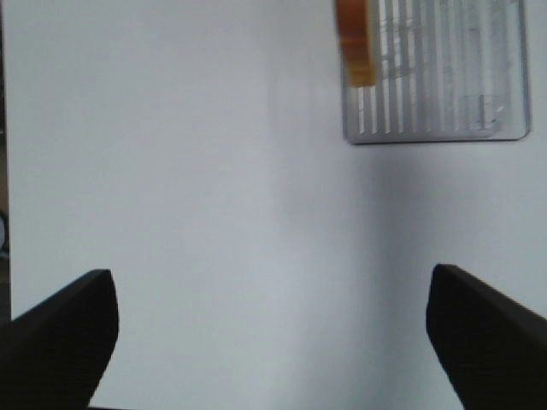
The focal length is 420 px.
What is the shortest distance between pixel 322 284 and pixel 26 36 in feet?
1.211

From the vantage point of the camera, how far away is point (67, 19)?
0.407 m

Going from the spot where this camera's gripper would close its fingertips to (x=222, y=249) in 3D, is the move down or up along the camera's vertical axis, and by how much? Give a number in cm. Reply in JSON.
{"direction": "down", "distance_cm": 2.7}

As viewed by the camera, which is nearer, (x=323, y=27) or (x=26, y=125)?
(x=323, y=27)

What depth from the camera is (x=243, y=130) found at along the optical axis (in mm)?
385

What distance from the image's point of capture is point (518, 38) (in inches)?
13.52

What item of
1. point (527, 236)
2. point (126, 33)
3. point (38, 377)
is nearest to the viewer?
point (38, 377)

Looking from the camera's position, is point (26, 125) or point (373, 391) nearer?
point (373, 391)

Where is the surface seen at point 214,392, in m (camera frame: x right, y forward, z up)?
(-0.052, 0.387, -0.188)

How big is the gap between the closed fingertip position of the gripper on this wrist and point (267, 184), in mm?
264

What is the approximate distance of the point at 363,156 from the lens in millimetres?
371

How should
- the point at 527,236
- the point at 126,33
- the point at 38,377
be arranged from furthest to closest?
the point at 126,33 → the point at 527,236 → the point at 38,377

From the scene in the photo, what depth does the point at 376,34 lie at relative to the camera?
0.370 m

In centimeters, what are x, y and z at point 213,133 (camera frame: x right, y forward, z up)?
(-5.4, 38.9, 4.9)

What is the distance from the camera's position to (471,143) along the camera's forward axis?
359 mm

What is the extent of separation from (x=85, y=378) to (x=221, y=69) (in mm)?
325

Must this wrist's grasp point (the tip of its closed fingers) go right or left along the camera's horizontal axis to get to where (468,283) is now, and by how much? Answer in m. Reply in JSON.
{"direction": "right", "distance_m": 0.049}

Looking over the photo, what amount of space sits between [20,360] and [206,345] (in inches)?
13.12

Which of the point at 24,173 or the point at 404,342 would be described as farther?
the point at 24,173

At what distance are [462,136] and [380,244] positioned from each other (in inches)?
4.54

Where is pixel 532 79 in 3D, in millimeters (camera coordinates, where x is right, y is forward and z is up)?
(216, 353, 88)

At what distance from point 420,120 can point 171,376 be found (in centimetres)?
32.2

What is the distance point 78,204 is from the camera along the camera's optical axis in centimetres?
40.6

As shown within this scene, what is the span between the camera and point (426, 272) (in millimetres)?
364

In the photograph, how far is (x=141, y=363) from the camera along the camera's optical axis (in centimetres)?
39.6

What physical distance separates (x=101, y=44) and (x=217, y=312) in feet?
0.898

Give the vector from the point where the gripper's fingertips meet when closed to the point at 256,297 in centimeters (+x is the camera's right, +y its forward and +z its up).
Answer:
(-1.4, 26.2, -6.9)
